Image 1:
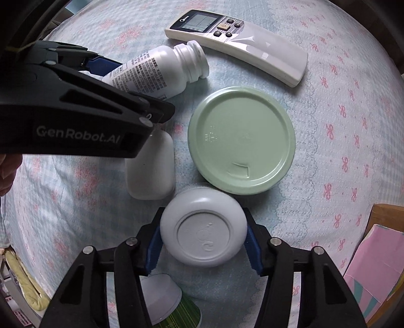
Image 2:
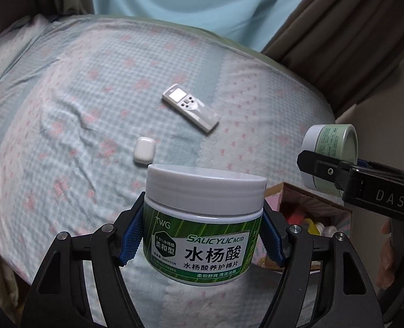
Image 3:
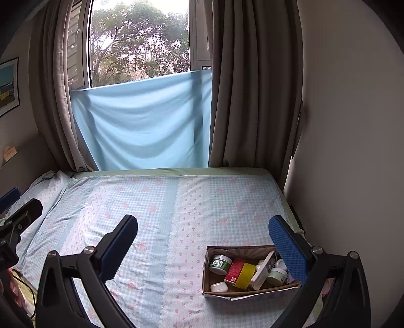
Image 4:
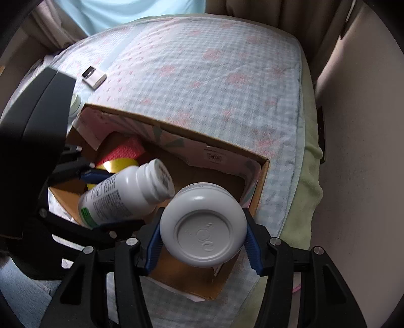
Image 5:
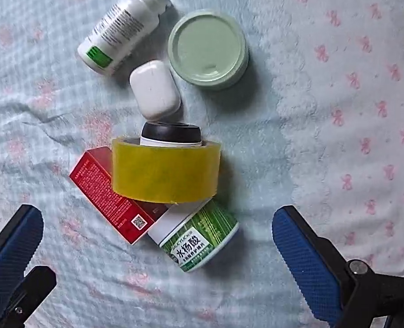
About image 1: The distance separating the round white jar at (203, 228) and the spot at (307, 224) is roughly 10.8 cm.
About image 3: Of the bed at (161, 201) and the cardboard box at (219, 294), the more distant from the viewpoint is the bed.
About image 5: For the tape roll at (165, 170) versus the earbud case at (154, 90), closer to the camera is the tape roll.
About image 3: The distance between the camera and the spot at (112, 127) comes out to 108.0 cm.
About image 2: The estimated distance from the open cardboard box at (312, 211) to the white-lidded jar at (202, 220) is 45.6 cm.
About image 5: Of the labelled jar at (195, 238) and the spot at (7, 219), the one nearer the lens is the labelled jar at (195, 238).
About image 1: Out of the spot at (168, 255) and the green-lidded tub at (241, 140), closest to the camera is the green-lidded tub at (241, 140).
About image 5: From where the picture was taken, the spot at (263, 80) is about 24.4 cm away.
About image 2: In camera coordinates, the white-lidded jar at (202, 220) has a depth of 7.0 cm.
